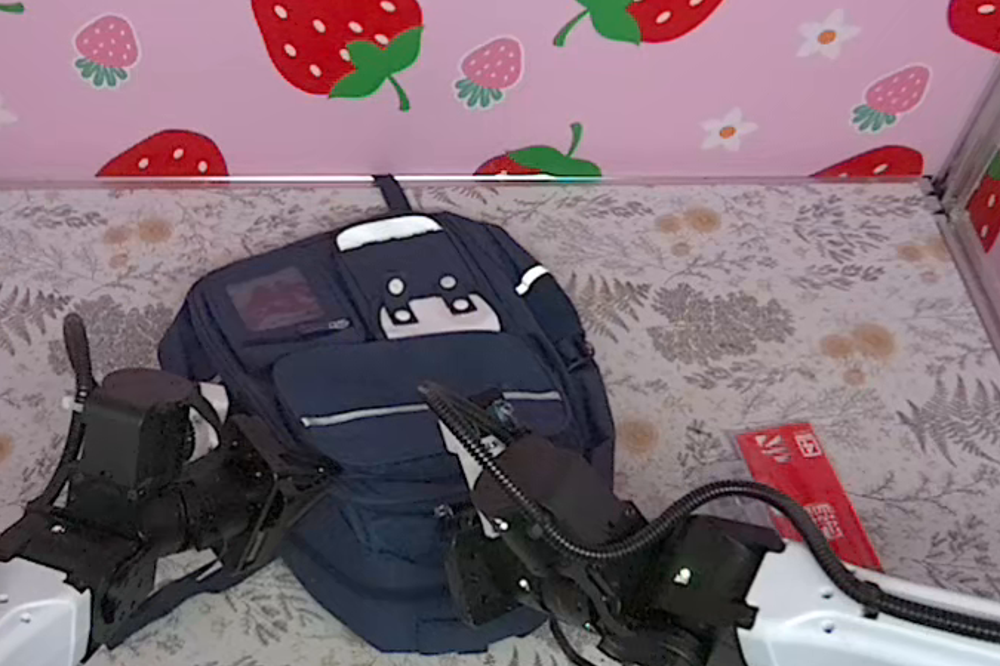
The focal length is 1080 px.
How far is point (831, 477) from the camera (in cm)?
100.2
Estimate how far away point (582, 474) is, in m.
0.606
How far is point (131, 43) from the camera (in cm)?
114.0
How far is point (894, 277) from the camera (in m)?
1.162
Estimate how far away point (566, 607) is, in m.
0.648
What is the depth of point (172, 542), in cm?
71.2
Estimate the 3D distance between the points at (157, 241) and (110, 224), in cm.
6.3
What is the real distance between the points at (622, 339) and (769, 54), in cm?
35.0
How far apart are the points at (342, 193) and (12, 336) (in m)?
0.392
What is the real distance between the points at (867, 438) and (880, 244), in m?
0.266
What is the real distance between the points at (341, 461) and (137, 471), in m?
0.214
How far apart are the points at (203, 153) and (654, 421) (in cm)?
58.9
